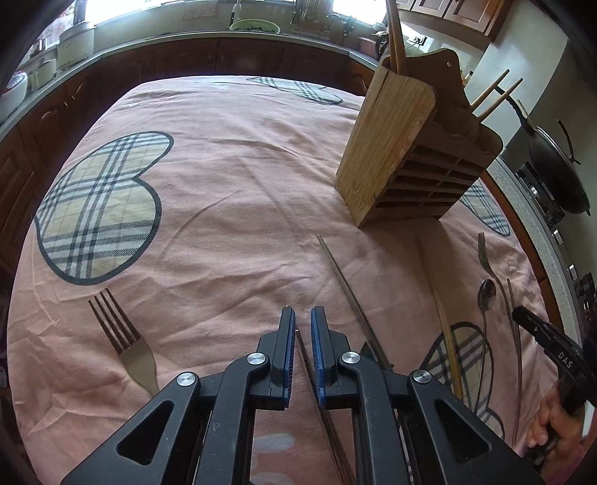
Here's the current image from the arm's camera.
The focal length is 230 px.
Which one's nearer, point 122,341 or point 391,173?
It's point 122,341.
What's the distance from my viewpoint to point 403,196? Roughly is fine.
I'd say 8 inches.
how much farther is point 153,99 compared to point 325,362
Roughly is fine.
Close to 8 inches.
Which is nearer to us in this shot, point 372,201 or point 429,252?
That's point 372,201.
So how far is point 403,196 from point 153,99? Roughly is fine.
Around 17 inches.
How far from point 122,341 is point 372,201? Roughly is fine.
approx 9 inches
